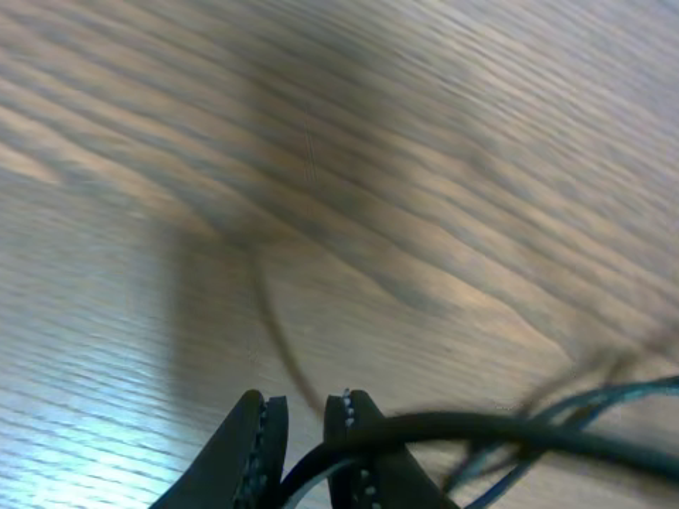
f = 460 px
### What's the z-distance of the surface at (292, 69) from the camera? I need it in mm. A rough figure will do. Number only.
189

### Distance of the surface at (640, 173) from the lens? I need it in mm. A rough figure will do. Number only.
236

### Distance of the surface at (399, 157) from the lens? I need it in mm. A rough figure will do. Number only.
199

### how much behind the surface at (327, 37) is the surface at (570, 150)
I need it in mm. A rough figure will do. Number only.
30

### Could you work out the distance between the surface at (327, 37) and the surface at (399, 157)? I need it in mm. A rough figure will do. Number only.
60

